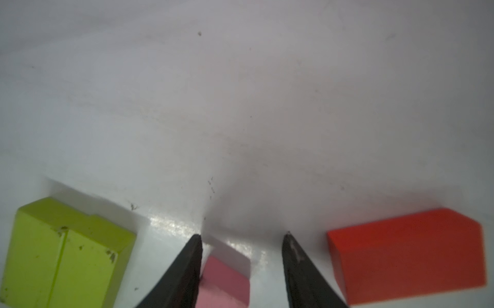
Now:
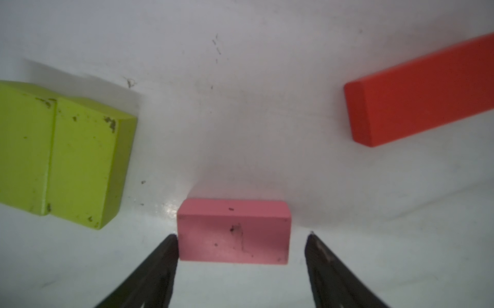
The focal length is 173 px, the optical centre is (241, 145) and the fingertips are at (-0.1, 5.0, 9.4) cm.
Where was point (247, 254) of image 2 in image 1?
out of view
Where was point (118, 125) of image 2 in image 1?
[117, 256]
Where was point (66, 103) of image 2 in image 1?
[75, 235]
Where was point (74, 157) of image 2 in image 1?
[75, 278]
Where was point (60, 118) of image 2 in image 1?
[68, 246]
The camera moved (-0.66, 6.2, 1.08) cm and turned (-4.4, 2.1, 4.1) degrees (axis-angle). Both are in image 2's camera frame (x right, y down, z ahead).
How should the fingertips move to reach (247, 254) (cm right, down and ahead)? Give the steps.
In image 1: out of view, so can't triangulate
Estimated depth ≈ 9.0 cm
Right of the camera ≈ 0.3 cm
Down from the camera ≈ 5.3 cm
Offset = (right, down, depth) - fingertips = (0.3, 5.3, 9.0) - (-0.1, 5.0, 9.4) = (0.4, 0.3, -0.4) cm
Between the fingers? yes
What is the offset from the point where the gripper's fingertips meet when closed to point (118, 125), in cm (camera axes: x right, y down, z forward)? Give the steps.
In image 1: (117, 256)
Lens distortion: small
Without the rotation = (117, 256) rotated by (4.4, -2.1, -4.1) degrees = (121, 249)
Shift in y = 249 - 125 = 124 px
Pixels from centre = 249 - 145 = 104 px
Depth = (focal length × move down - pixels from centre × move ahead) / shift = (173 × 6.2 - 104 × 1.08) / 124 = (1072.6 - 112.32) / 124 = 960.28 / 124 = 7.7 cm
Right of the camera = (x - centre x) × depth / focal length = (118 - 241) × 7.7 / 173 = -5.5 cm
Down from the camera = (y - centre y) × depth / focal length = (125 - 145) × 7.7 / 173 = -0.9 cm
Offset = (right, down, depth) - fingertips = (-5.5, -0.9, 7.7) - (-0.1, 5.0, 9.4) = (-5.4, -5.9, -1.7) cm
Between the fingers? no
